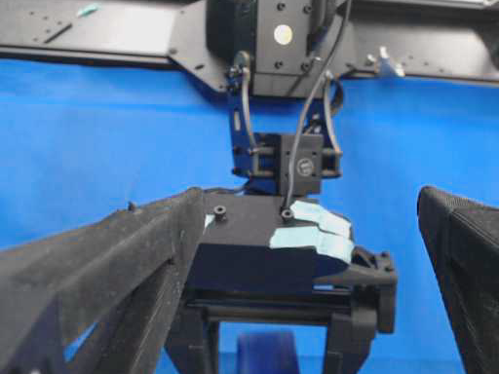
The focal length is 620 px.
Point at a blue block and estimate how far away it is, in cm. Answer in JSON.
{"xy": [268, 358], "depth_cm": 35.6}
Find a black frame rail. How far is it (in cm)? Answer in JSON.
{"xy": [98, 17], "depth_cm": 72.0}
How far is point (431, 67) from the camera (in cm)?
70.9
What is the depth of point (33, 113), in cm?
59.5
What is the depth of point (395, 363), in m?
0.449
